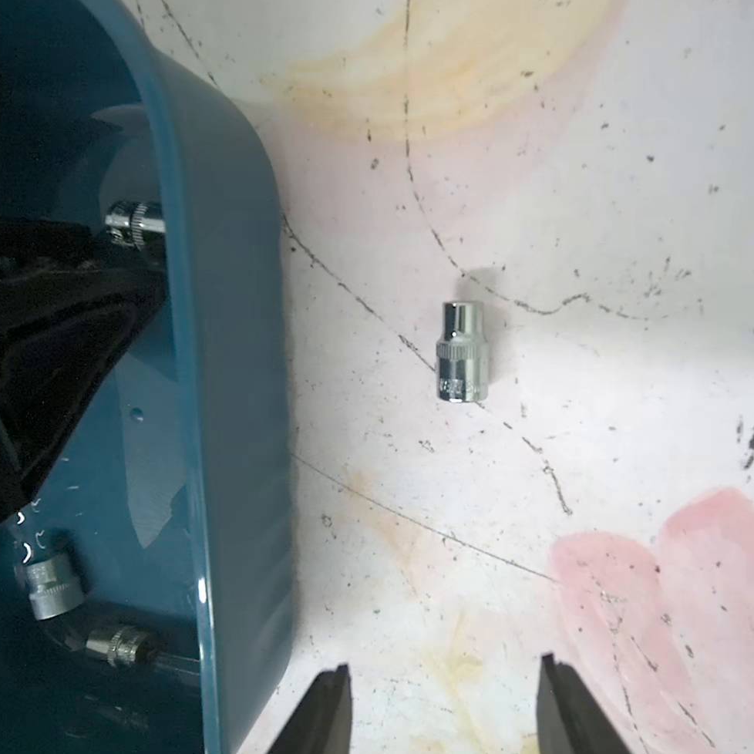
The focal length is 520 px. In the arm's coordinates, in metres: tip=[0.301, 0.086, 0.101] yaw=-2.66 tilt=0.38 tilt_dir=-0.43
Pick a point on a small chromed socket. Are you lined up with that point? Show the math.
Small chromed socket: at (463, 345)
Spot straight below the gripper: (502, 513)
Error right in the picture ≈ -0.011 m
Error up in the picture ≈ 0.055 m
Picture right, in the arm's axes = (cos(yaw), sin(yaw)) = (cos(-2.66), sin(-2.66)) = (-0.886, -0.463)
Picture up, in the arm's axes = (-sin(yaw), cos(yaw)) = (0.463, -0.886)
Move = error right * picture right + error up * picture up = -0.011 * (-0.886, -0.463) + 0.055 * (0.463, -0.886) = (0.035, -0.044) m
Goal = tip + move = (0.301, 0.086) + (0.035, -0.044) = (0.336, 0.042) m
Length of the move = sqrt(0.035^2 + (-0.044)^2) = 0.056 m
Lined up (within 0.02 m)? 0.056 >= 0.02, so no
